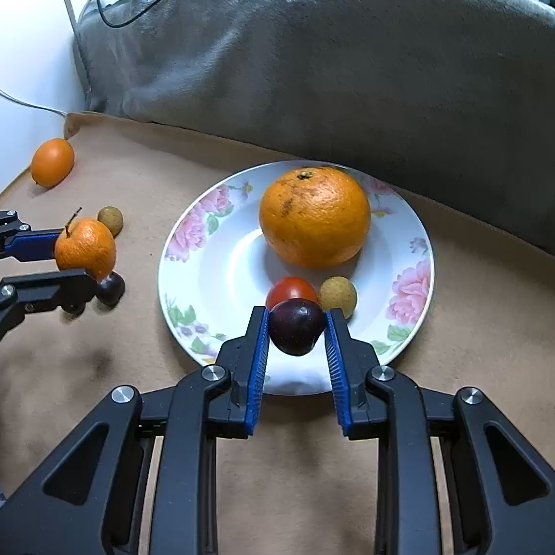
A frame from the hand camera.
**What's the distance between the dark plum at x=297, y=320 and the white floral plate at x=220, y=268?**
0.112 m

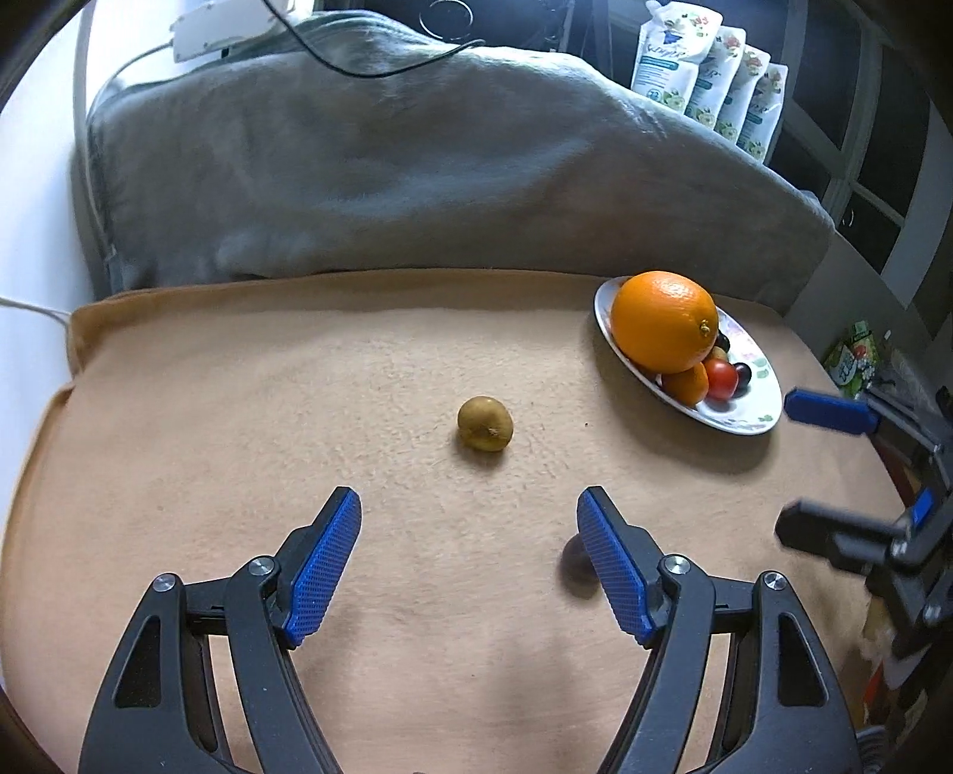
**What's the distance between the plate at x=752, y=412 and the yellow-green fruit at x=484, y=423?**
0.211 m

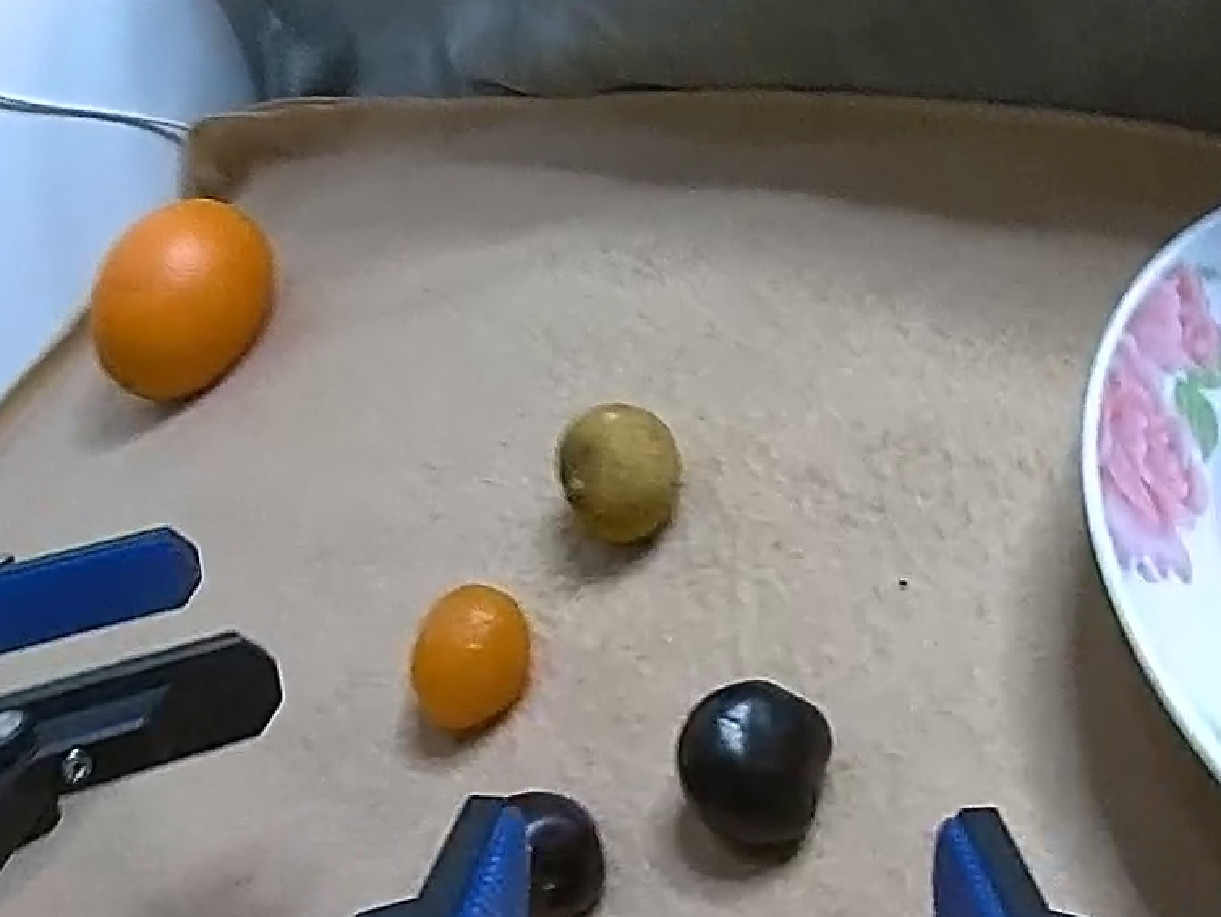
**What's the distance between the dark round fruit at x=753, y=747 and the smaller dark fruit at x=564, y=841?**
0.036 m

